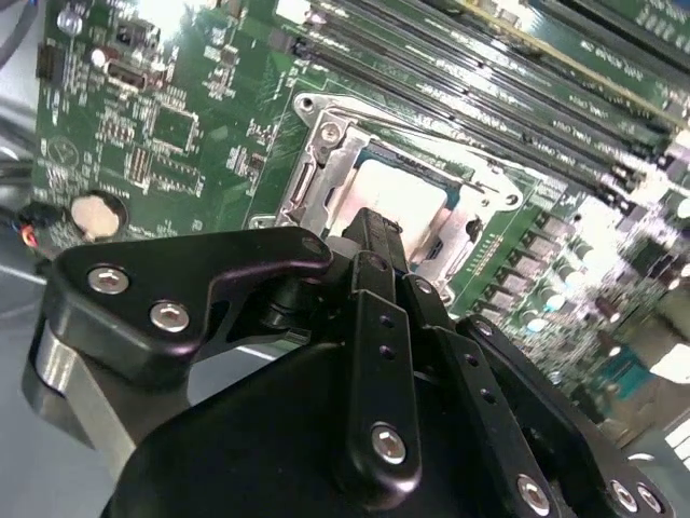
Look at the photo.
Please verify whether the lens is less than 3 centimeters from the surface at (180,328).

No

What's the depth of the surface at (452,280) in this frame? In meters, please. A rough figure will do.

The surface at (452,280) is at a depth of 0.20 meters.

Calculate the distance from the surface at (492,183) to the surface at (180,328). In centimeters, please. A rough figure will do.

Going straight from the surface at (492,183) to the surface at (180,328) covers 15 centimeters.

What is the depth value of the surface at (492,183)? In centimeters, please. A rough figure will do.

Measured from the camera, the surface at (492,183) is 18 centimeters away.

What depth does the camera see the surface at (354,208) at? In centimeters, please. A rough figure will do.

The z-distance from the camera to the surface at (354,208) is 18 centimeters.

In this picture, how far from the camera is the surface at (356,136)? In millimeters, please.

From the lens, the surface at (356,136) is about 165 millimeters away.

